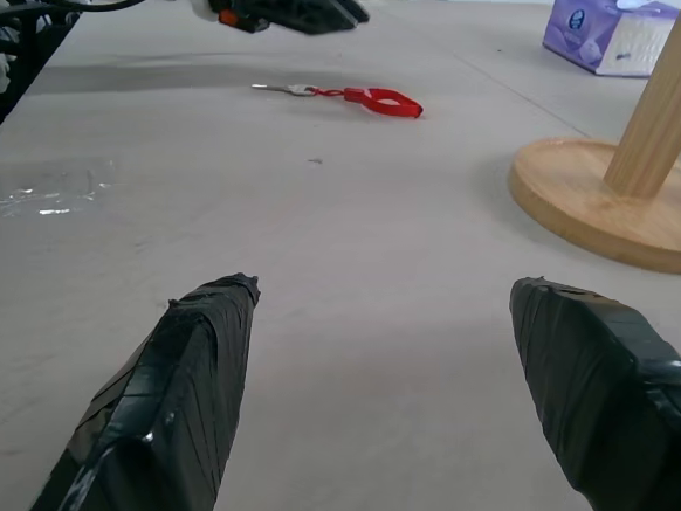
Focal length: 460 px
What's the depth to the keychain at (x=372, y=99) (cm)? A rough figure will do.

I'd estimate 34 centimetres.

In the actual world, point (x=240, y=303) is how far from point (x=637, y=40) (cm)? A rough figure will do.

It comes to 54 centimetres.

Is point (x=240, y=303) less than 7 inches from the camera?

Yep

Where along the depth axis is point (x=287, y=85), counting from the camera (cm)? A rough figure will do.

It's roughly 37 centimetres from the lens.

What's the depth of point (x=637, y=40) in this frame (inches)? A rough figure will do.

18 inches.

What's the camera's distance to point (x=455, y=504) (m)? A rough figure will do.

Approximately 0.13 metres.

